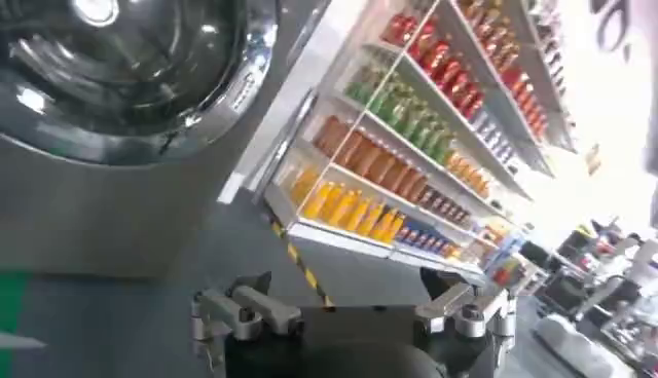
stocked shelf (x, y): [410, 134]
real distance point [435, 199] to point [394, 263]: 0.52 m.
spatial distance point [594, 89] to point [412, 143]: 2.41 m.
